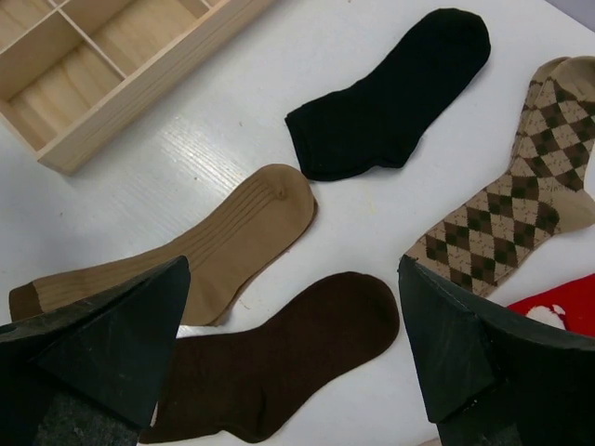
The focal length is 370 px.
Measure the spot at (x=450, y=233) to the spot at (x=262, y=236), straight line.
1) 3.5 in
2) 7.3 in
2) 7.3 in
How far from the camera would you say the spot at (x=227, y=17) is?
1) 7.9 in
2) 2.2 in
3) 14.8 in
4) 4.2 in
3) 14.8 in
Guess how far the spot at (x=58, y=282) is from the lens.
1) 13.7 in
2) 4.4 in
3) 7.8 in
1) 13.7 in
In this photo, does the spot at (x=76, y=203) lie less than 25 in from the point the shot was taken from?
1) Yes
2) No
1) Yes
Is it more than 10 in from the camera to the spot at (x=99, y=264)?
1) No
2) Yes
2) Yes
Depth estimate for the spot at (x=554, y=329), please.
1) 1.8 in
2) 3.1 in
2) 3.1 in
